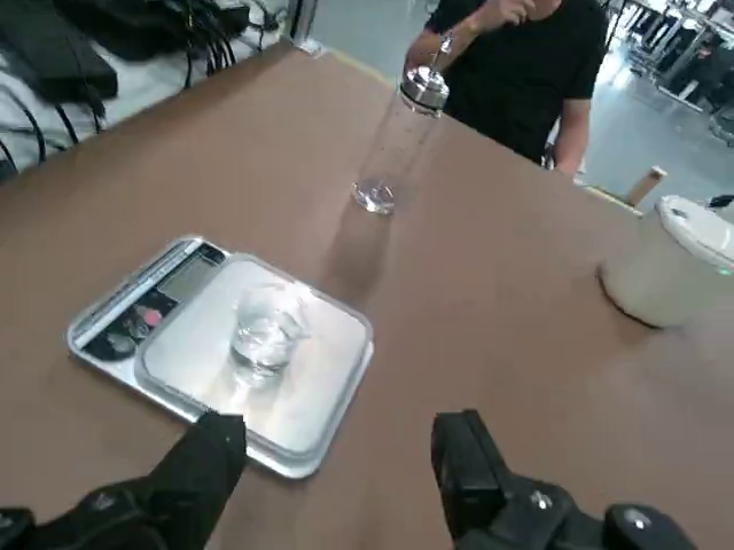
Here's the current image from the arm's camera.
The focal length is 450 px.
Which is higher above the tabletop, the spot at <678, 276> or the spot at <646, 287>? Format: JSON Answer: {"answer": "spot at <678, 276>"}
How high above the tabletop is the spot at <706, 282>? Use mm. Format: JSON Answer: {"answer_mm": 103}
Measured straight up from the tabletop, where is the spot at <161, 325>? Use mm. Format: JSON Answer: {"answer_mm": 24}
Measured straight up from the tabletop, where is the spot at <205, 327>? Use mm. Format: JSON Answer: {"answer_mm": 30}
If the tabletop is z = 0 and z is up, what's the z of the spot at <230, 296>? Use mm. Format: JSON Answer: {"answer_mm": 31}
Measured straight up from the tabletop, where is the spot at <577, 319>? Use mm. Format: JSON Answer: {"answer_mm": 0}
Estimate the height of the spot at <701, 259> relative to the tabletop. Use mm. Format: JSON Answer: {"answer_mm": 125}
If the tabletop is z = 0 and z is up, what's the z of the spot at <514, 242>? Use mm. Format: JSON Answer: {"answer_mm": 0}
